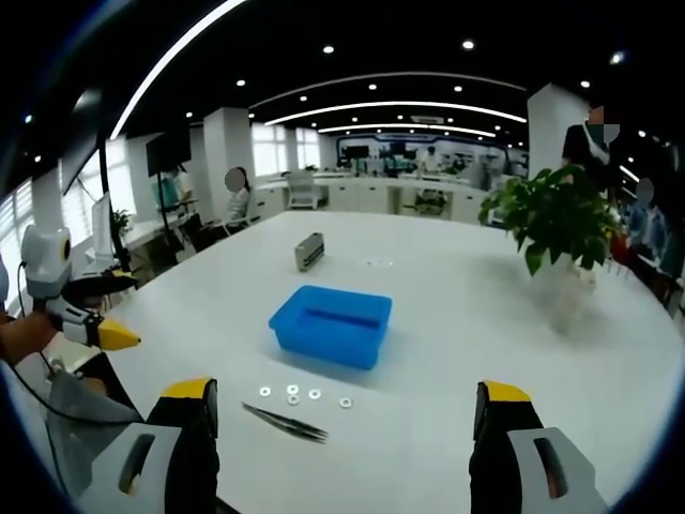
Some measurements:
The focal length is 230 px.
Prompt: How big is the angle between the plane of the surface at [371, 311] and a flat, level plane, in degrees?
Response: 82

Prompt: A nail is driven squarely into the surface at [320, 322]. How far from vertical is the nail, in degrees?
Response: 3

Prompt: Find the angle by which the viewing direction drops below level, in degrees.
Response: 24

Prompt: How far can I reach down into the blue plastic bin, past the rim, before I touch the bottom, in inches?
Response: 2

